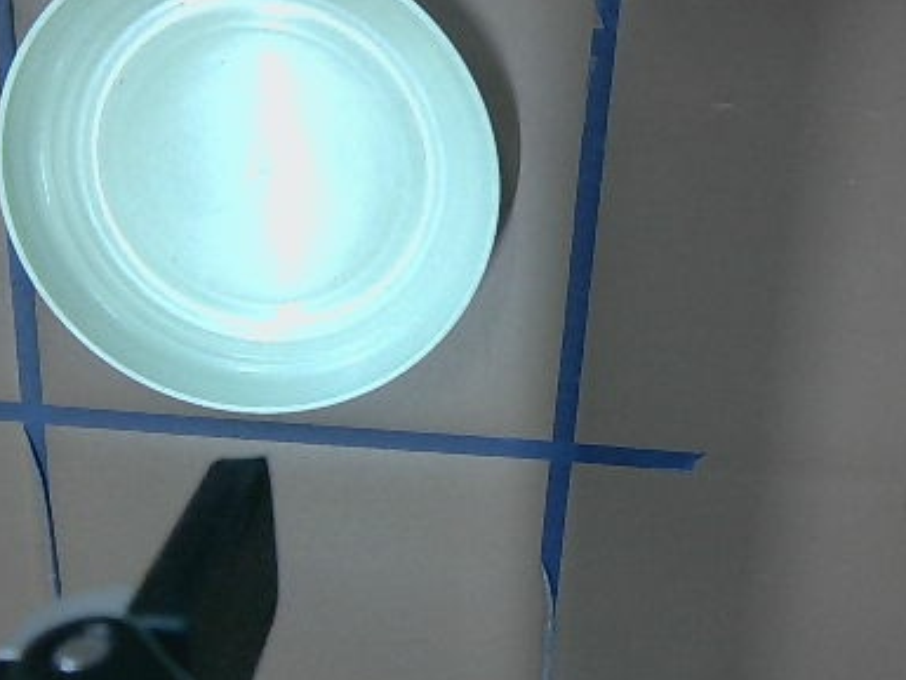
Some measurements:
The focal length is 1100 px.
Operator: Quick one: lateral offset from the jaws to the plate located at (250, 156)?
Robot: Around 12.7 cm left.
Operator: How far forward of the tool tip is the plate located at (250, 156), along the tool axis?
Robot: Around 28.7 cm to go.
